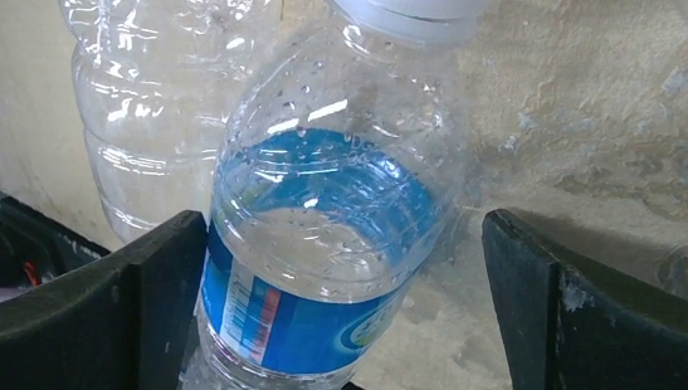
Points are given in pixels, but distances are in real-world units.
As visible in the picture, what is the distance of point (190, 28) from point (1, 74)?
259mm

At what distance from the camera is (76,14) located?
26.6 centimetres

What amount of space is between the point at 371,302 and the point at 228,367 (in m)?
0.055

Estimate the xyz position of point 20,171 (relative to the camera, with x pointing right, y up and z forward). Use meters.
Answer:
(-0.272, 0.020, 0.456)

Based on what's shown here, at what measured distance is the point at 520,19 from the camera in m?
0.126

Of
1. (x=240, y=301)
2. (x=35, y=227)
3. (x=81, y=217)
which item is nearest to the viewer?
(x=240, y=301)

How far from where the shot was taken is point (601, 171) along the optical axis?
0.424 feet

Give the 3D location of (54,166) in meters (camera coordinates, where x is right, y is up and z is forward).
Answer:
(-0.209, 0.021, 0.391)

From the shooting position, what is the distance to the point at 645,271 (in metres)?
0.133

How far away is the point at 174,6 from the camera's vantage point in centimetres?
21.1

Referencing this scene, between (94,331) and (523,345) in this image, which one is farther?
(523,345)

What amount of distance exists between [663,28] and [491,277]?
7.0 cm

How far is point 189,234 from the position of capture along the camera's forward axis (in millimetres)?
133

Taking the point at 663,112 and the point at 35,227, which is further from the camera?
the point at 35,227

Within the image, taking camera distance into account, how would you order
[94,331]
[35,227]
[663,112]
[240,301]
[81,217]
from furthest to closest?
[35,227] → [81,217] → [240,301] → [663,112] → [94,331]

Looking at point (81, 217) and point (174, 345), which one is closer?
point (174, 345)

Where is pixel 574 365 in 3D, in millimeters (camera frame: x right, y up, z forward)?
(38, -28, 90)

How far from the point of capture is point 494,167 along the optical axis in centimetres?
14.9

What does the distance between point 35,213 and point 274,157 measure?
17.33 inches

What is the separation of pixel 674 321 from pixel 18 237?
0.542 metres

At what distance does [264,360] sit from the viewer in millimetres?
150

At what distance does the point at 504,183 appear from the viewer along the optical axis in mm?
149

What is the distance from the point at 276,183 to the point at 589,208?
0.256 ft
